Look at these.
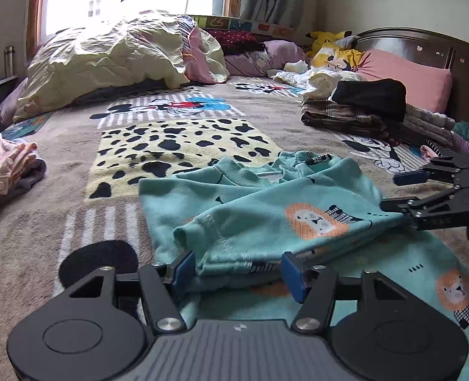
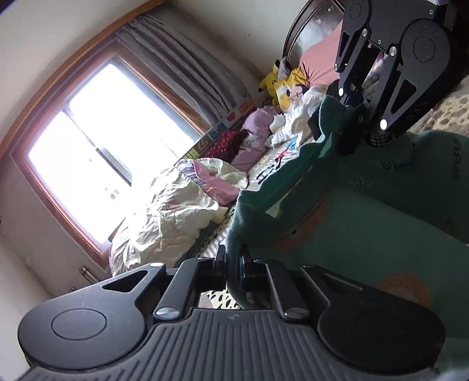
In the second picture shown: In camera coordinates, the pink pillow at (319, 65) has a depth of 102.2 centimeters.
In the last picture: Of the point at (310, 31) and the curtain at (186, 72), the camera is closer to the point at (310, 31).
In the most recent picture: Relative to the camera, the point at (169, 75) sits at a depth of 160.6 centimeters.
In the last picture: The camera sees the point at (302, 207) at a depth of 14.8 centimeters.
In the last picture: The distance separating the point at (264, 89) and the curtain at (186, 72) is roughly 68.2 centimeters.
